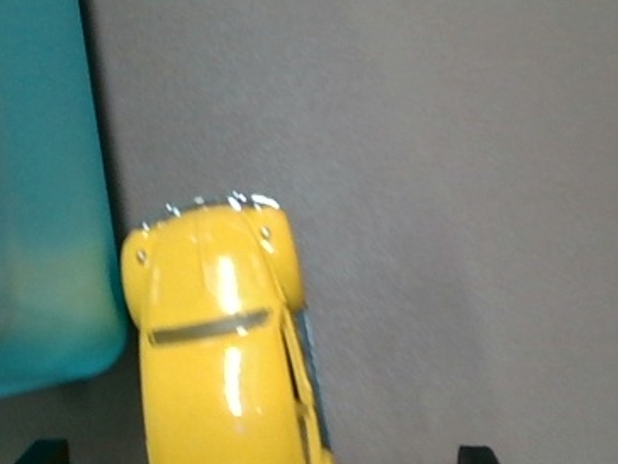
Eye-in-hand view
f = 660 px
delta depth the spot at (527,87) vs the spot at (177,291)? Answer in millimetres. A rough figure will do.
46 mm

Measure the straight-line distance from the spot at (472,186) to the spot at (413,141). Answer in millimetres. A rough figure will do.
23 mm

the depth at the spot at (472,186)? Answer in millimetres. A rough figure will do.
201 mm

Give me the depth of the spot at (556,260). Answer in millimetres. A rough figure will do.
194 mm

How distant is the spot at (177,291) from the spot at (566,198)? Answer in millimetres. A rough figure will do.
119 mm

At what distance from the camera does the spot at (415,374) appear? Answer in millimetres. A rough figure will do.
186 mm

Determine the distance from the spot at (527,87) to the spot at (556,260). Answer in millimetres. A rough figure will do.
56 mm

